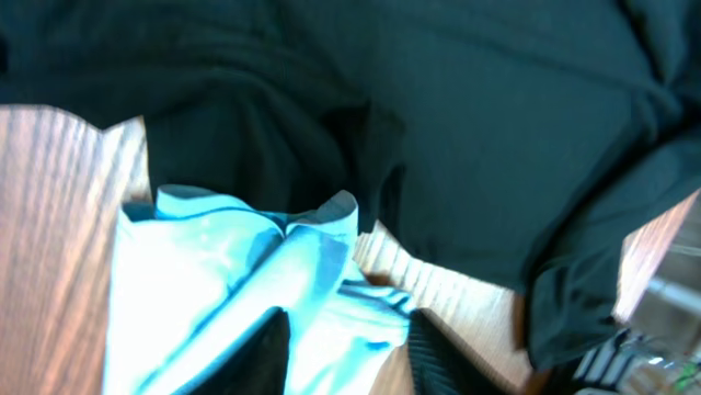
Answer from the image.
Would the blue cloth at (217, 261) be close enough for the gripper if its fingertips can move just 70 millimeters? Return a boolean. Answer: false
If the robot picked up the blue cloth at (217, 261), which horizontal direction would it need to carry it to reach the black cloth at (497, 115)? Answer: right
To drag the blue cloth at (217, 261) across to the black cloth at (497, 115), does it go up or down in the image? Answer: up
